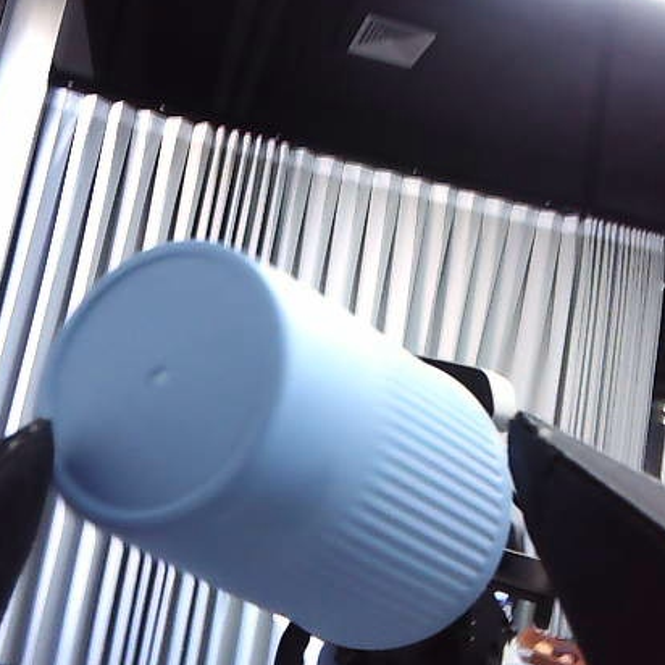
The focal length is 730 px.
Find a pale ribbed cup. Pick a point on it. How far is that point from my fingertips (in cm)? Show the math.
Where the fingertips would meet: pixel (281, 439), depth ≈ 13.3 cm
Pale ribbed cup: pixel (286, 451), depth ≈ 11.7 cm
Forward = object depth − fingertip depth = 11.7 − 13.3 = -1.6 cm
Right of the fingertips ≈ 0.1 cm
Down from the fingertips ≈ -0.1 cm
Distance = √(forward² + right² + down²) = √((-1.6)² + 0.1² + (-0.1)²) = 1.6 cm
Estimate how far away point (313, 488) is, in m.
0.12
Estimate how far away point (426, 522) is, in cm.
13.3
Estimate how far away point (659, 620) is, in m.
0.09
